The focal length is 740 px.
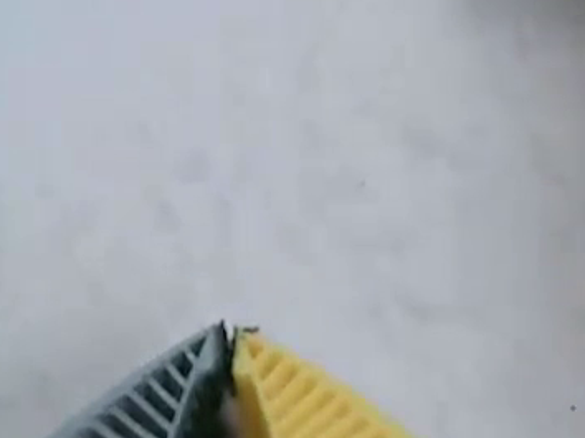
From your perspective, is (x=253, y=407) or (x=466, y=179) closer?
(x=253, y=407)

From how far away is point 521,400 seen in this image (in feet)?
0.562

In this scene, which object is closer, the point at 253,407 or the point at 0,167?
the point at 253,407

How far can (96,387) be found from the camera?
18.2 cm

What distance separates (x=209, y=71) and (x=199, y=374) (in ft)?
0.389

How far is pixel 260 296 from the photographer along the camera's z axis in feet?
0.612

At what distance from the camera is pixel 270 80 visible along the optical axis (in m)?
0.212

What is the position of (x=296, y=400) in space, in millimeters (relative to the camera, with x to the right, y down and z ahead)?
(1, 27, 113)

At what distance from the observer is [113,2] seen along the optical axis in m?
0.229

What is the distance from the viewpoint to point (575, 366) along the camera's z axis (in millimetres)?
173

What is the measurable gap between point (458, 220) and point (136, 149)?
90 mm

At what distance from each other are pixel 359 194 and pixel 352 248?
0.050 ft

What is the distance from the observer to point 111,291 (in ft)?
0.628

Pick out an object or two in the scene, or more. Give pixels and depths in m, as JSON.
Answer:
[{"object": "bare white tabletop", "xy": [76, 52], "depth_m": 0.223}]

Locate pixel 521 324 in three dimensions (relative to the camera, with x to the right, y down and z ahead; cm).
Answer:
(5.4, 2.5, 17.8)

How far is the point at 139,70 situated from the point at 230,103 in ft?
0.100

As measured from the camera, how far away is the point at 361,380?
176 millimetres
